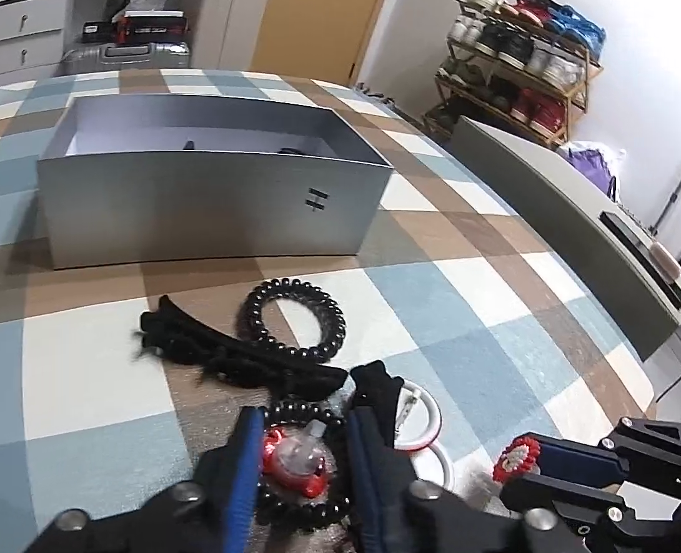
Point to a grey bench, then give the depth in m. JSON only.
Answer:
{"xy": [573, 229], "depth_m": 0.405}

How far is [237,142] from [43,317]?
17.4 centimetres

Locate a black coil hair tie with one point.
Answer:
(292, 320)

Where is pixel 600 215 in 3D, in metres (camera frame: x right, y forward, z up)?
(0.344, 0.420, 0.090)

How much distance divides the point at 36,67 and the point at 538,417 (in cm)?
177.9

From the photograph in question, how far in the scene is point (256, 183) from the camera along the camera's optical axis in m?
0.181

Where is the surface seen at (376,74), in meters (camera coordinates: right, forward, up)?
(0.259, 2.293, 1.343)

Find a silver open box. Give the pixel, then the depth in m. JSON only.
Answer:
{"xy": [211, 210], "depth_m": 0.180}

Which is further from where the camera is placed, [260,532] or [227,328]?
[227,328]

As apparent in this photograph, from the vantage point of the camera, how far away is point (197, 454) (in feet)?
0.400

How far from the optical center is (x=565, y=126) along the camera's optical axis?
1.250 metres

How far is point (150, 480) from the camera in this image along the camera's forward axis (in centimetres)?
10.8

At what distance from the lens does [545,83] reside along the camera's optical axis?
3.847 ft

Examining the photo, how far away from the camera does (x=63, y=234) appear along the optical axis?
0.150 metres

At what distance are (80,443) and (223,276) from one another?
11.1 centimetres

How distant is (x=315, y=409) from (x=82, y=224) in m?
0.137

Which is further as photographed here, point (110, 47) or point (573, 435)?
point (110, 47)

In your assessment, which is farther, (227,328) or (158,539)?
(227,328)

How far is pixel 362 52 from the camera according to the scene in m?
2.220

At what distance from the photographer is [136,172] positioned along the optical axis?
149 mm

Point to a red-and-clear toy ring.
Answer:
(295,460)
